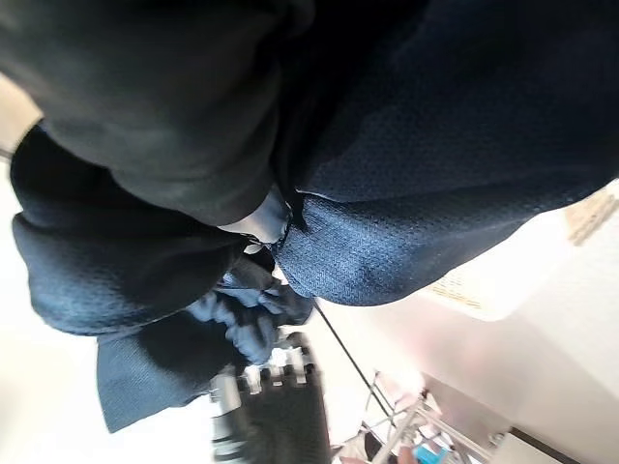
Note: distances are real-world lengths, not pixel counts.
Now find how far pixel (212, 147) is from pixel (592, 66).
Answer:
Pixel (212, 147) lies at a distance from pixel (592, 66) of about 0.092 m.
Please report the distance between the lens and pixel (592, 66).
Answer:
The range from the camera to pixel (592, 66) is 0.072 m.
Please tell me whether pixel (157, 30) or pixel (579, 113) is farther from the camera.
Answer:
Of the two, pixel (157, 30) and pixel (579, 113), the farther is pixel (579, 113).
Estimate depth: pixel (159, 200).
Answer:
In this image, the depth of pixel (159, 200) is roughly 0.079 m.
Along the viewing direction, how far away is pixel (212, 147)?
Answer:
Measured from the camera, pixel (212, 147) is 0.066 m away.
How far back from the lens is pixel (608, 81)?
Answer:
Pixel (608, 81) sits 0.073 m from the camera.
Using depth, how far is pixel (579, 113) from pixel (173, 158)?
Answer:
The vector from pixel (579, 113) to pixel (173, 158) has a length of 0.098 m.
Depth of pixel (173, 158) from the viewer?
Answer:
Judging by eye, pixel (173, 158) is 0.065 m from the camera.
